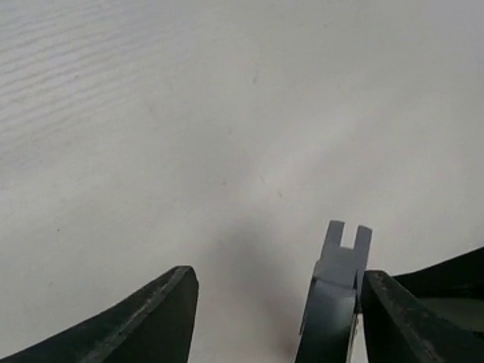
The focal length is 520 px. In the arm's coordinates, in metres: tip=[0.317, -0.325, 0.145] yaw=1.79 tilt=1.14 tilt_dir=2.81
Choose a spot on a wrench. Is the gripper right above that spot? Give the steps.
Wrench: at (330, 319)
Going straight down, the gripper lands at: (82, 258)
Error right in the picture ≈ 0.002 m
Error up in the picture ≈ -0.009 m
Picture right, in the arm's axes = (cos(yaw), sin(yaw)) = (cos(1.79), sin(1.79)) = (-0.217, 0.976)
Picture up, in the arm's axes = (-sin(yaw), cos(yaw)) = (-0.976, -0.217)
Move = error right × picture right + error up × picture up = 0.002 × (-0.217, 0.976) + (-0.009) × (-0.976, -0.217) = (0.008, 0.004) m
Goal = tip + move = (0.317, -0.325) + (0.008, 0.004) = (0.325, -0.321) m
Distance to move = √(0.008² + 0.004²) = 0.009 m
Lined up (within 0.02 m)? 0.009 < 0.02, so yes
